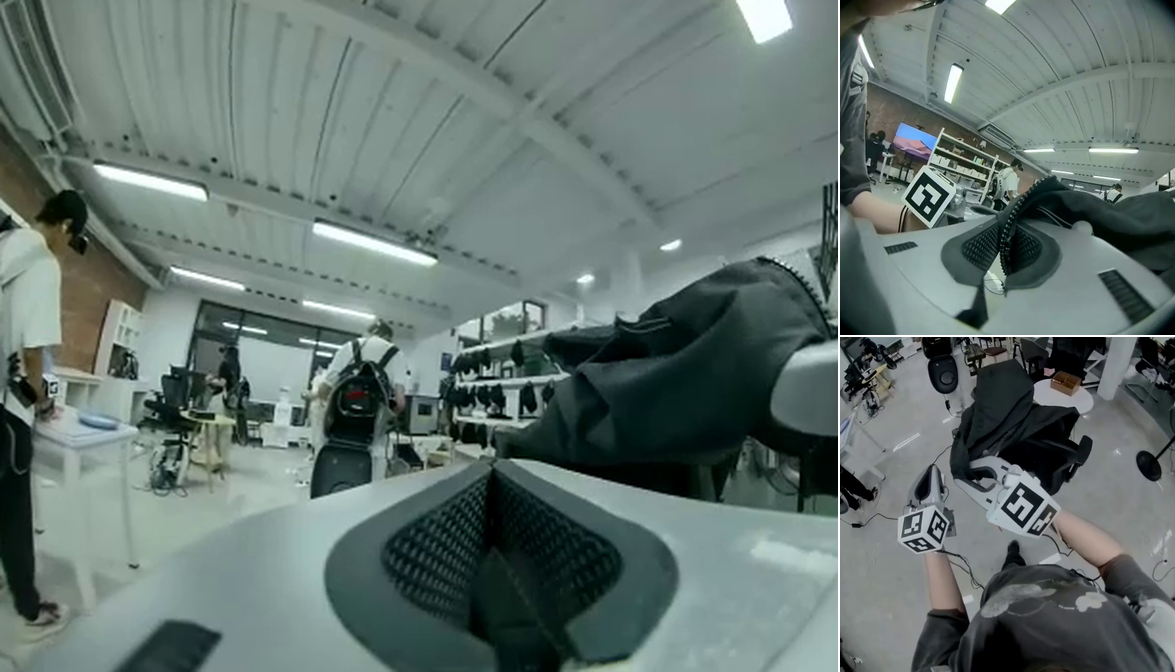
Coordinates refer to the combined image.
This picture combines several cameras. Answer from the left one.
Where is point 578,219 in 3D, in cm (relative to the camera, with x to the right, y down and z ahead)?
(150.6, -113.7, 237.8)

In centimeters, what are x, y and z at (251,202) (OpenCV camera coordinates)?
(-169.3, -125.5, 262.9)

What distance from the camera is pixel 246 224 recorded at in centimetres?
336.6

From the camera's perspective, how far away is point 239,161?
2.320m

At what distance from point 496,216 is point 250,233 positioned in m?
3.141

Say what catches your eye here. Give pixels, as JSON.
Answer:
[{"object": "jacket", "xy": [687, 368]}]

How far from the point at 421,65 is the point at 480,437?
10.796 ft

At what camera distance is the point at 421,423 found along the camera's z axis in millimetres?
3523

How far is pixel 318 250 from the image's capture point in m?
3.883

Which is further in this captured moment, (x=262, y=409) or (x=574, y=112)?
(x=262, y=409)

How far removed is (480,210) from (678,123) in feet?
5.936

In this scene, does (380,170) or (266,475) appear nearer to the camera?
(380,170)

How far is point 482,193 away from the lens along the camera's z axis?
7.587 ft

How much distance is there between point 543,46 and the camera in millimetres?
1004

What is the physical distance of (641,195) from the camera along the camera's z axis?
5.933 feet

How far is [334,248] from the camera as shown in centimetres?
376.9

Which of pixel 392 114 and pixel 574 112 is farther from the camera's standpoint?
pixel 392 114

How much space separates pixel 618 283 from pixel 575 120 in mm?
1614
